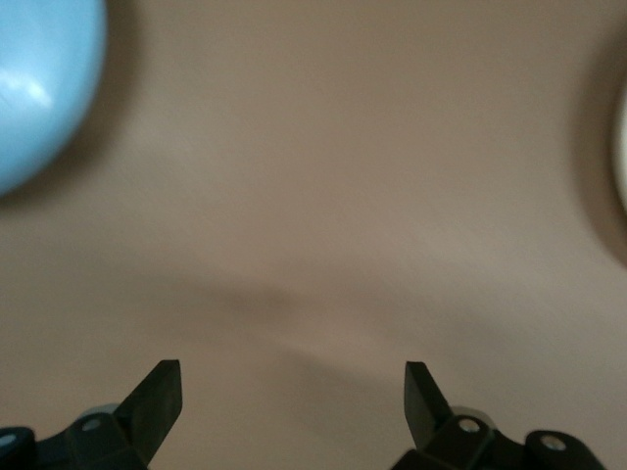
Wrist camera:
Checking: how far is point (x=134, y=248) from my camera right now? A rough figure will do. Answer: 9 in
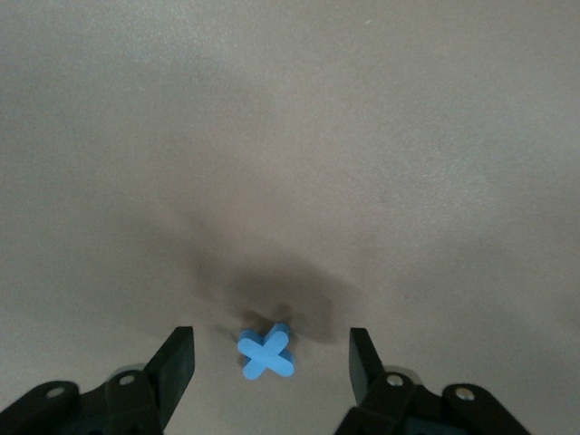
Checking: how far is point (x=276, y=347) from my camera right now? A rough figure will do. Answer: 6 in
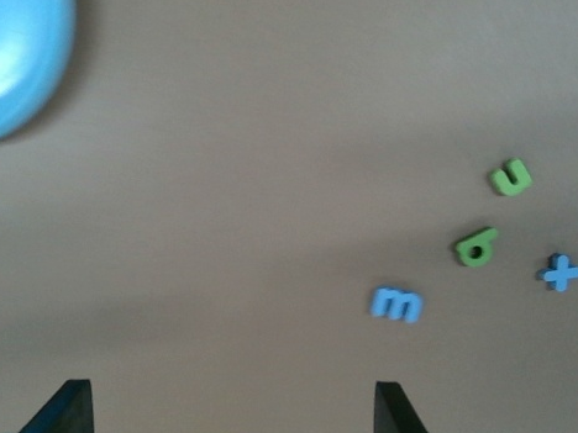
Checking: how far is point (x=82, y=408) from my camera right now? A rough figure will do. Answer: 5 in
